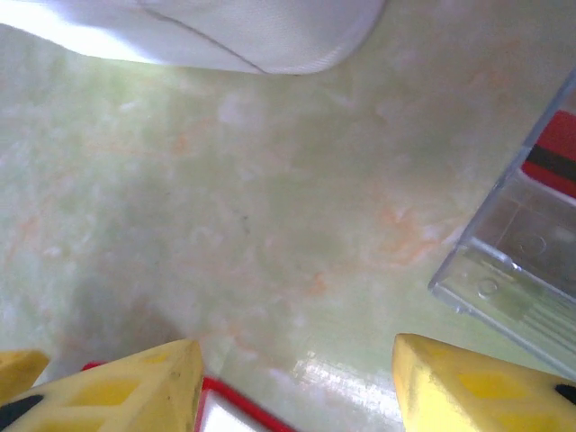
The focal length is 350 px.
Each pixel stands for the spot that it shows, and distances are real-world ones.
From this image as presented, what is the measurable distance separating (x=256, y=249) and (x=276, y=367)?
0.066 meters

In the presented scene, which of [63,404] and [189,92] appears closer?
[63,404]

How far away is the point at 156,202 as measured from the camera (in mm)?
233

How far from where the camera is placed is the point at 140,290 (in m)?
0.245

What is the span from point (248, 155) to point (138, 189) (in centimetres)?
9.6

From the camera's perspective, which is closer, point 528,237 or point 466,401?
point 466,401

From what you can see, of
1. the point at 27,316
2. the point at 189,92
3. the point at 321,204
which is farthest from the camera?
the point at 27,316

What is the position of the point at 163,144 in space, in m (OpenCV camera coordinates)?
(-0.083, -0.047, 0.227)

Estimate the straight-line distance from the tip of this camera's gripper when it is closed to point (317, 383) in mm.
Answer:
101

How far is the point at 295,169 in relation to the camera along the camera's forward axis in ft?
0.593

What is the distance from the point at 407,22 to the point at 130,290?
23.8cm

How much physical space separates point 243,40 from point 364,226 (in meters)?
0.095

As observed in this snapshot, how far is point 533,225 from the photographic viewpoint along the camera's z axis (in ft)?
0.432

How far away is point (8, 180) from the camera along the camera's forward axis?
0.335 meters

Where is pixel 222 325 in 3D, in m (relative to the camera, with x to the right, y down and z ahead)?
(-0.041, 0.065, 0.209)

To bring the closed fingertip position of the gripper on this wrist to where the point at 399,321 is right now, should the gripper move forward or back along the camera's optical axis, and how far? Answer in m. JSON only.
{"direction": "forward", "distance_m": 0.065}

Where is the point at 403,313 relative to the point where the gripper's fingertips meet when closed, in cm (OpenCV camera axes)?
(4.9, 0.7, 6.4)

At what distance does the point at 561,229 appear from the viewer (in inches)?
5.02

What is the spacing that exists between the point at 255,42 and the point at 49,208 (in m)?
0.258

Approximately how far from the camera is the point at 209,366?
0.215m

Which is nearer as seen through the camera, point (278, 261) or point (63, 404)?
point (63, 404)

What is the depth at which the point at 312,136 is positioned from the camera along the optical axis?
0.175m

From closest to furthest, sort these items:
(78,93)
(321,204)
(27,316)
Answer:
(321,204) → (78,93) → (27,316)

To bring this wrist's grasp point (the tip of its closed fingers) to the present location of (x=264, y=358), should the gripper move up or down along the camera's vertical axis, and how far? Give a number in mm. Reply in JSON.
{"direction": "down", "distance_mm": 43}

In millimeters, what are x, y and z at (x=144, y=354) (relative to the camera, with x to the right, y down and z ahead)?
(-34, 32, 82)

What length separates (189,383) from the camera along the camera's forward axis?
84mm

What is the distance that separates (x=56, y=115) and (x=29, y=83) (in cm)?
5.5
